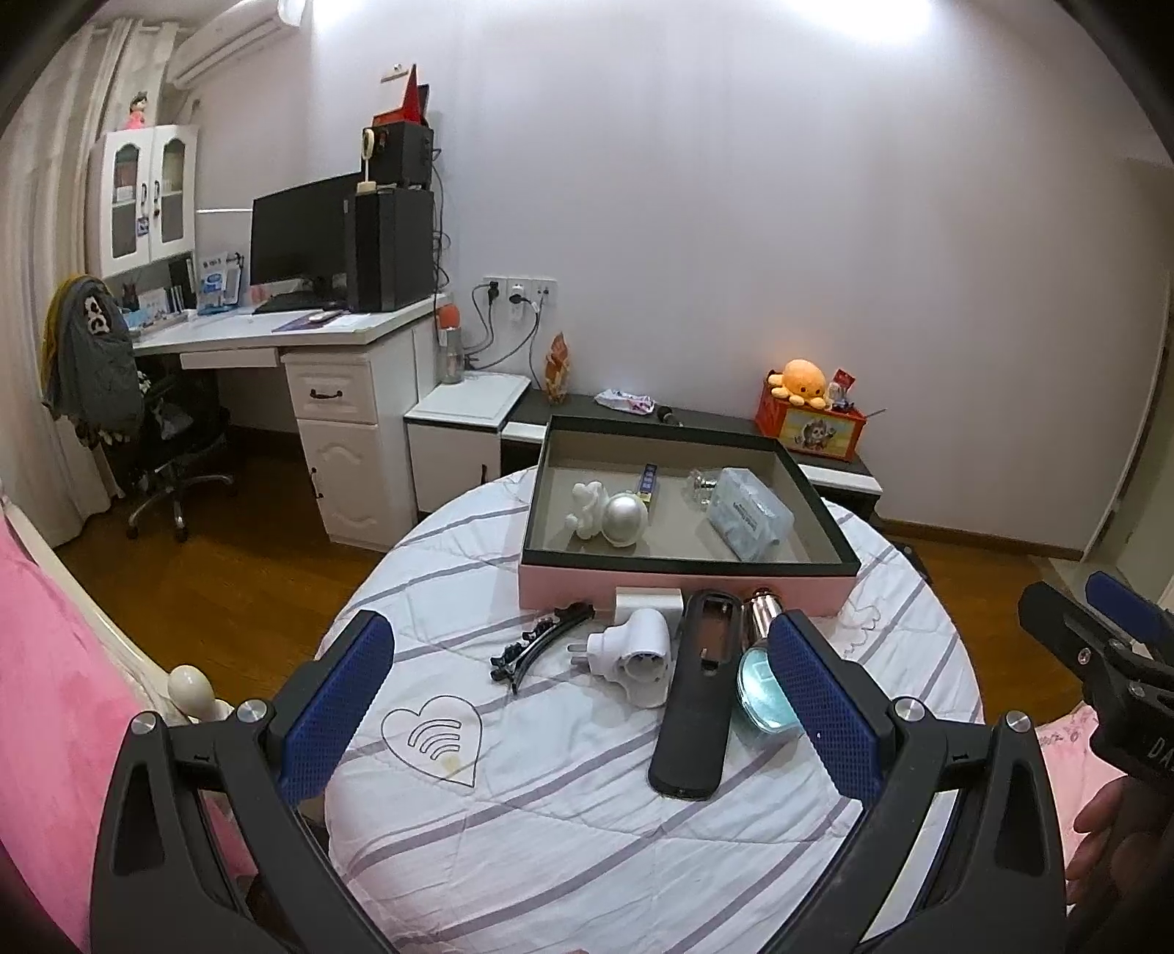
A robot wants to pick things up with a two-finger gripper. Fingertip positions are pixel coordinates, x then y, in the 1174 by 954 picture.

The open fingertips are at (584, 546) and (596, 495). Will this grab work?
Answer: Yes

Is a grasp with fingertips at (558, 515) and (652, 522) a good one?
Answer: Yes

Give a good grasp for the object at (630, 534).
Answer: [[561, 516], [652, 534]]

